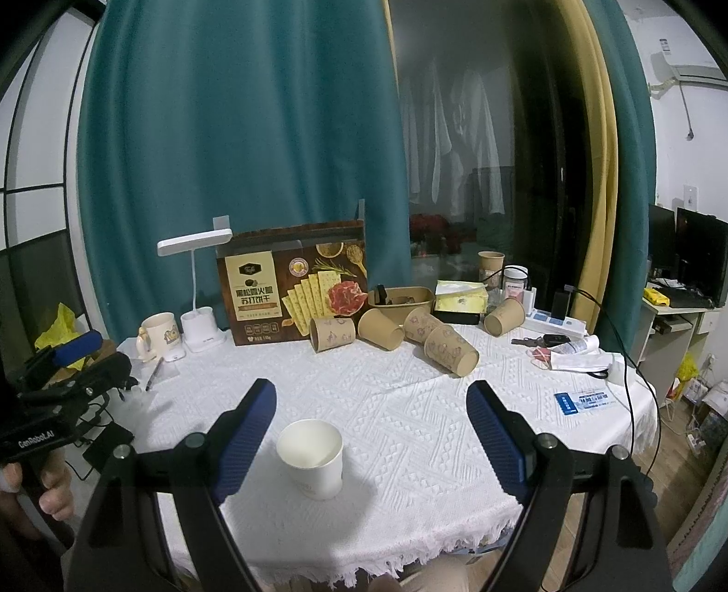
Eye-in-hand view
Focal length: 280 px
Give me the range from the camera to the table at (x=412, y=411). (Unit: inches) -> 15.9 in or so.
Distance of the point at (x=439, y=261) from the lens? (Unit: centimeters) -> It's about 118.5 cm away.
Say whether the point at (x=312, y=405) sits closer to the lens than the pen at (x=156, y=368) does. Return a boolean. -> true
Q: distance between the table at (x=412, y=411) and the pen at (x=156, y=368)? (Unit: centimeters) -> I'd say 55.7 cm.
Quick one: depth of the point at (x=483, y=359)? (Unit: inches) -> It's about 20.1 in away.
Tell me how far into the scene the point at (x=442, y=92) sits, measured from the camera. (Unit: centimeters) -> 109.9 cm or so.
